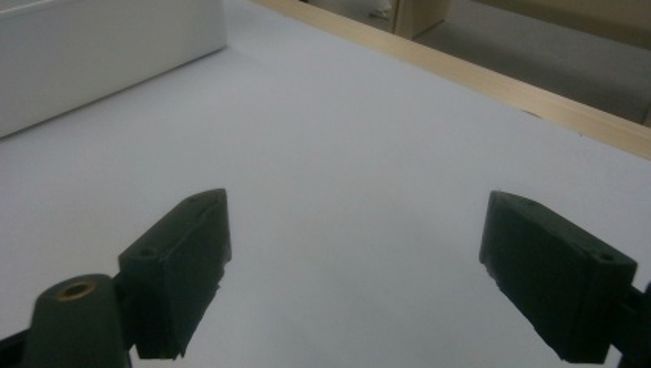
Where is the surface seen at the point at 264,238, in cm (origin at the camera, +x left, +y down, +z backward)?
(4.2, 3.8, -23.1)

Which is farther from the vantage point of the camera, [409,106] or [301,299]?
[409,106]

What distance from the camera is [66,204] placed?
9.76 inches

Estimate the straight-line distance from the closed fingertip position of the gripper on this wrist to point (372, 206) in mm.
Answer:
141

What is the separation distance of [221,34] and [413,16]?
169.9 centimetres

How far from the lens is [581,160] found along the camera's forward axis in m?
0.285

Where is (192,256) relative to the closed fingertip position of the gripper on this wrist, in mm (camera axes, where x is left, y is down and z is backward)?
(38, 10, 39)

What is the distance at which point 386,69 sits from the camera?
382mm

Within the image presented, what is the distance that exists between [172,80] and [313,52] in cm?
16.6

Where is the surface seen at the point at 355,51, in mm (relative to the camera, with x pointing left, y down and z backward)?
(-38, -163, -411)

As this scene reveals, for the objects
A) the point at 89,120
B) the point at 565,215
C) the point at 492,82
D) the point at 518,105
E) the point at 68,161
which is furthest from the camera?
the point at 492,82

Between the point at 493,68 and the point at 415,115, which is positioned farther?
the point at 493,68

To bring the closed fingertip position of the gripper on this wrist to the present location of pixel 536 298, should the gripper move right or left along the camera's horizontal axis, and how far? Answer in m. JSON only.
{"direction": "right", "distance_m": 0.040}

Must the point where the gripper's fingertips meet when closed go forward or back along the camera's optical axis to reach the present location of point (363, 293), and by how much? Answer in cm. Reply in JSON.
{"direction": "forward", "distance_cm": 9.3}

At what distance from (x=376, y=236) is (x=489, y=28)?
2.270 m

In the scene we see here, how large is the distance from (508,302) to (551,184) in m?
0.120

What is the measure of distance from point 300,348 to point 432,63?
1.265 ft

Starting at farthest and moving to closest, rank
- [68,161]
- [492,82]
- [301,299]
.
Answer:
[492,82]
[68,161]
[301,299]

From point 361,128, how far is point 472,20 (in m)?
2.223

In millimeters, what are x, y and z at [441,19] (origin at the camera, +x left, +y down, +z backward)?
(-728, -1031, -2076)

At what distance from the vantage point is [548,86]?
1.593m

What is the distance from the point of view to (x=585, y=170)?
0.908 feet

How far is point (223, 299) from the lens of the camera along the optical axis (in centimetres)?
20.2

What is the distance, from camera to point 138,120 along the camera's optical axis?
315 mm

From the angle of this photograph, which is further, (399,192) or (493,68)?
(493,68)

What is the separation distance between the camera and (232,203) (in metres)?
0.251

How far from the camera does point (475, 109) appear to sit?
13.11 inches
